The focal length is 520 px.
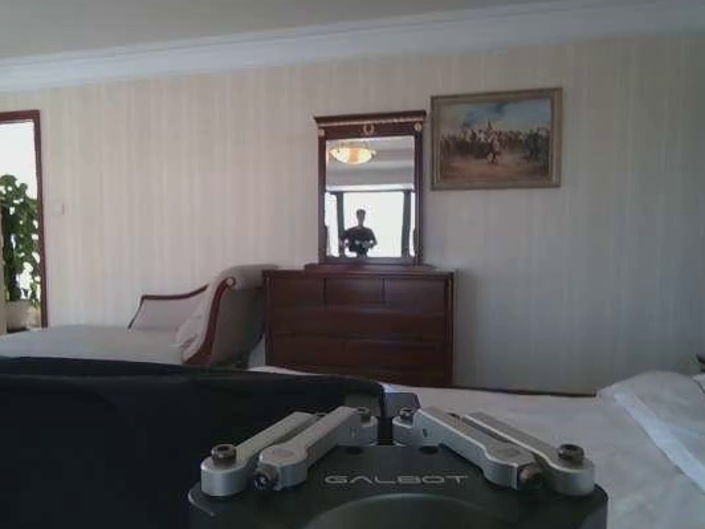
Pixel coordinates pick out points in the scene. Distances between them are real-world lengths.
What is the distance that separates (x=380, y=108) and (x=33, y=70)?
9.231 feet

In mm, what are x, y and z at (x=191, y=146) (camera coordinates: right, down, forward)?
(-1175, -860, 3815)

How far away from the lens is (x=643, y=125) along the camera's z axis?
10.178 feet

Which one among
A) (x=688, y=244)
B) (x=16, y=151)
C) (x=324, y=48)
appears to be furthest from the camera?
(x=16, y=151)

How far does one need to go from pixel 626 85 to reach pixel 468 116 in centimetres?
93.2

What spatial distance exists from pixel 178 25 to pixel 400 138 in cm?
166.5

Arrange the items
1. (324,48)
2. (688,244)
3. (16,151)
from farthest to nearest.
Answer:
(16,151), (324,48), (688,244)

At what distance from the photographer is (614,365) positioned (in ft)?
10.451

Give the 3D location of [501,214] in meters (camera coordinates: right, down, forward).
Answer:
(0.950, -0.320, 3.320)

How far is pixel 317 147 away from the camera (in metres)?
3.590

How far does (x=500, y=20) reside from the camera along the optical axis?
10.737 feet

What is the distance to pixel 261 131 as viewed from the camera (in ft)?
12.083

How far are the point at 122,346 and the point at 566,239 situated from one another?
2.863 metres

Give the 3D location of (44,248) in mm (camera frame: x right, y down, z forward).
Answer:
(-2485, -127, 4170)

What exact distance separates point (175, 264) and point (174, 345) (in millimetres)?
865

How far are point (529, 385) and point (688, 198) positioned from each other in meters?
1.464

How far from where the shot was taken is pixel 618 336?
3.176 m

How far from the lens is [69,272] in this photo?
13.524ft

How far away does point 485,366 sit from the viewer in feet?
11.080

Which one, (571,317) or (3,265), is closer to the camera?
(571,317)

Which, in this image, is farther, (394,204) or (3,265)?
(3,265)

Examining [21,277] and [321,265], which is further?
[21,277]

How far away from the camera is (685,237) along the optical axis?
3.066 metres
